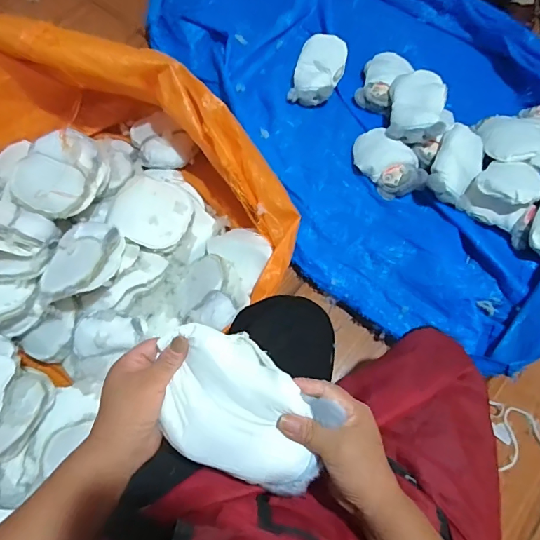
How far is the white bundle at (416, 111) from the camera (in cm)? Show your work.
Opposite edges: (417, 70), (416, 143)
Actual size ≈ 16.9 cm
Size in pixels = √((417 − 416)² + (143 − 70)²) = 73 px
Focal length ≈ 430 px
Depth = focal length × actual size / size in pixels = 430 × 16.9 / 73 = 99.5 cm
